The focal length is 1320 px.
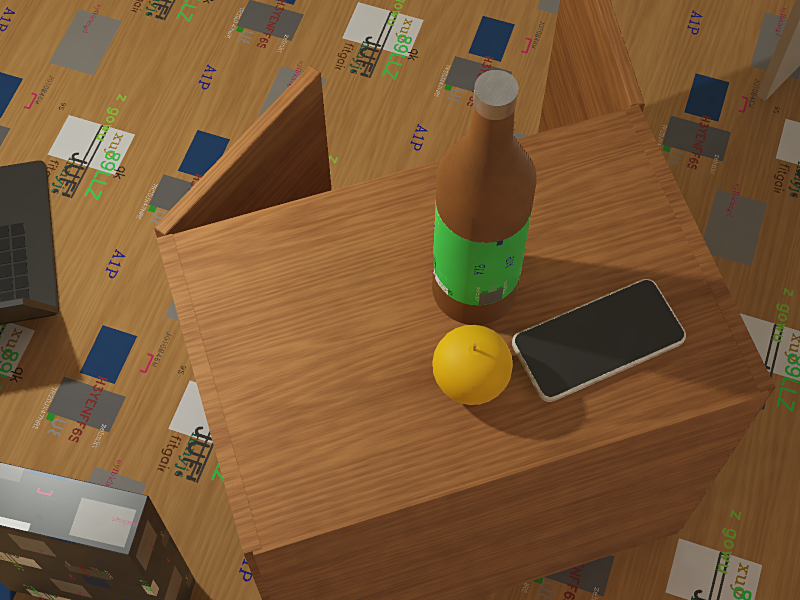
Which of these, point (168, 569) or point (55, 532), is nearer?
point (55, 532)

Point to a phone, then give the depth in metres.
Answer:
[598,340], 1.141 metres

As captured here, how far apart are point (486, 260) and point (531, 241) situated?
0.155 meters

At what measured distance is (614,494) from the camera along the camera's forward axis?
126.1 centimetres

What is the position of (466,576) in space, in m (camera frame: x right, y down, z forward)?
(0.068, 0.285, 1.363)

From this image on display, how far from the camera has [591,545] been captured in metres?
1.420

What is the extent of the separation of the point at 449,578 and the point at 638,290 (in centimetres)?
38.0

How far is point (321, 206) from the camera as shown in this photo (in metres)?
1.210

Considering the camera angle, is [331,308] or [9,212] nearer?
[331,308]

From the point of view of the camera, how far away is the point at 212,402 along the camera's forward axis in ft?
3.690

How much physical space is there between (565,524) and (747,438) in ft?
1.169

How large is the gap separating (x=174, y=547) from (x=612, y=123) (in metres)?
0.608

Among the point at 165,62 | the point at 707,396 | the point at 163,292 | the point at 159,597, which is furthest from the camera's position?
the point at 165,62

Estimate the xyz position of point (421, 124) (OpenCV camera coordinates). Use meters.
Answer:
(0.028, -0.232, 1.750)

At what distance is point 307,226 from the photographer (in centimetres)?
120.1

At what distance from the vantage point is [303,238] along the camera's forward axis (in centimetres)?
119.6

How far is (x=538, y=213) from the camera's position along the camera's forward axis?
1207 mm

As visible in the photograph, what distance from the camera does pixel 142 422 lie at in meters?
1.565
